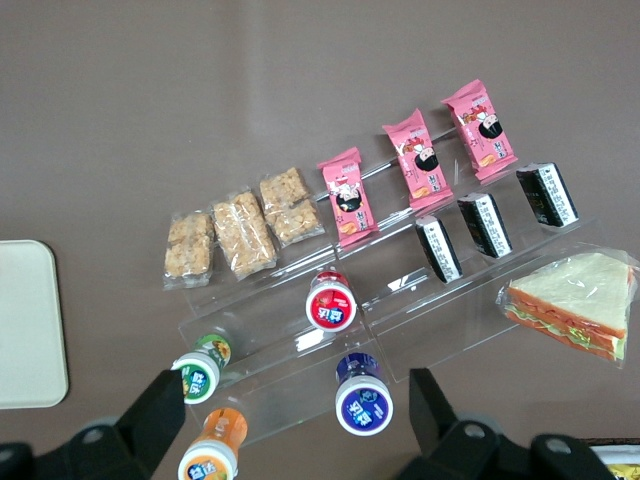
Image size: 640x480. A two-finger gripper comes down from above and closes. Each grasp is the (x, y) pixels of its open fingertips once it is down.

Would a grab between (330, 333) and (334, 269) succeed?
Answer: Yes

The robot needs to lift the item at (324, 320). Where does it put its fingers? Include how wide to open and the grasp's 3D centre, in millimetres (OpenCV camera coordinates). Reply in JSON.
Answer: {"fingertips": [[299, 302], [363, 301]], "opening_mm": 75, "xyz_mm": [8, 71, 450]}

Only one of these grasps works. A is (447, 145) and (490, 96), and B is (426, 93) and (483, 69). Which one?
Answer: A

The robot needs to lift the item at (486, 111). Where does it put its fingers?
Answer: [[445, 144], [502, 123]]

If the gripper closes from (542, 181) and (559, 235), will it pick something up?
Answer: No

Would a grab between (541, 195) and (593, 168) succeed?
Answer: No

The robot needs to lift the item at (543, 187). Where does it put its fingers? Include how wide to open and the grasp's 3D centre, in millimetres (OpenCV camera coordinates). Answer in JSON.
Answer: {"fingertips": [[521, 211], [571, 188]], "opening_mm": 67, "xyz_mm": [275, -51, 475]}

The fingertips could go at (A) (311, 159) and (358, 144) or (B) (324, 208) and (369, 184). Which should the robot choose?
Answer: B

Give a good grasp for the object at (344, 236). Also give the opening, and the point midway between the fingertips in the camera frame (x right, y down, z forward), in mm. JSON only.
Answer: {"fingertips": [[324, 207], [371, 194]], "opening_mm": 68, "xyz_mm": [33, -56, 543]}

